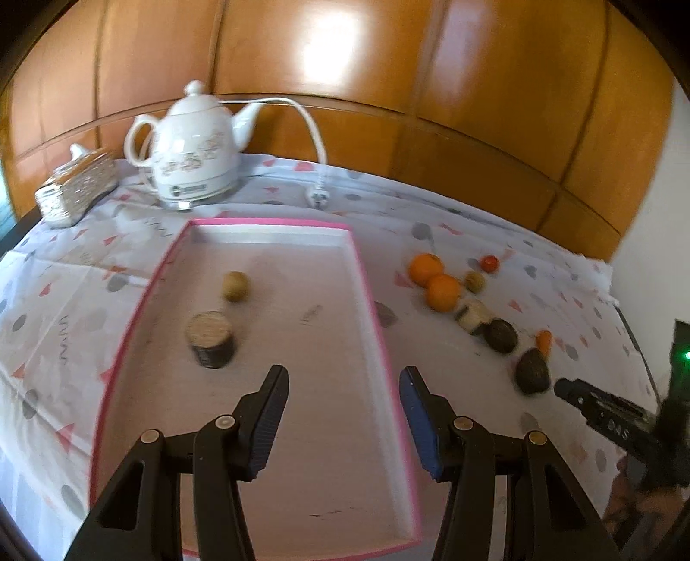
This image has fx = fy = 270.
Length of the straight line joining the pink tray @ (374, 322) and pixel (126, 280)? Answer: ~26.1 cm
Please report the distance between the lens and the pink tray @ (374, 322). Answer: ~19.7 cm
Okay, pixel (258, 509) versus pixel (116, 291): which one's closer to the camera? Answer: pixel (258, 509)
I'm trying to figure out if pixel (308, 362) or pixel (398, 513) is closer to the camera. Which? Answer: pixel (398, 513)
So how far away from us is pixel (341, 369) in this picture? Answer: ~19.5 cm
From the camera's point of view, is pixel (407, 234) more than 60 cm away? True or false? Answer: false
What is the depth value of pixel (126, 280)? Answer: ~21.5 cm
